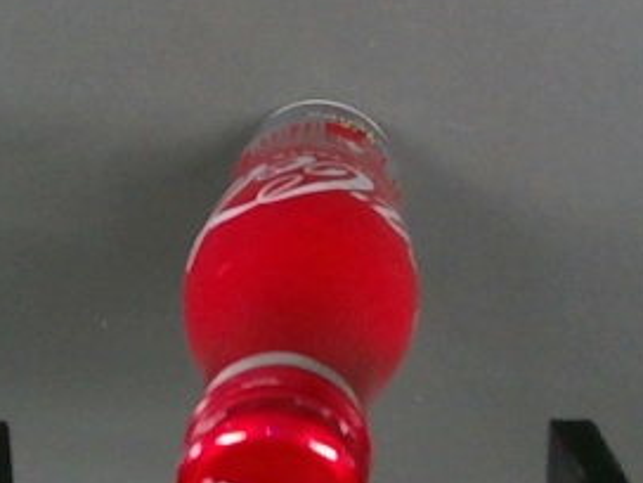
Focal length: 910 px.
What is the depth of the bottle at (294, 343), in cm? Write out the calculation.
Physical size ≈ 4.2 cm
Edge pixels: (190, 340), (405, 348)
Size in the image = √((405 - 190)² + (348 - 340)²) = 215 px
Distance from the camera = focal length · physical size / size in the image = 910 · 4.2 / 215 = 17.8 cm
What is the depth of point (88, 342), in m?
0.320
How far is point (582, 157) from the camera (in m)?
0.307
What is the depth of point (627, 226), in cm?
31.1
